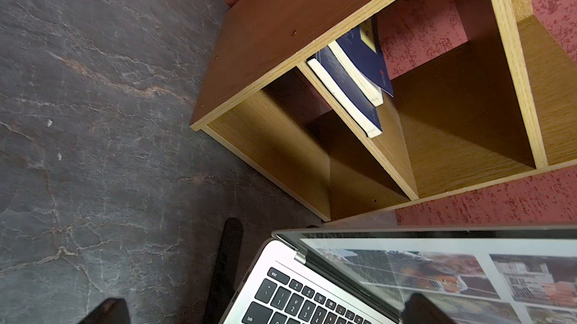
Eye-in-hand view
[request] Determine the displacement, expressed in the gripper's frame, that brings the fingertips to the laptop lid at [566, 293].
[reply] right by 195 millimetres, then down by 74 millimetres, then forward by 62 millimetres
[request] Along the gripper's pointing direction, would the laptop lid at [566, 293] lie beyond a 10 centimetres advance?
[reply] no
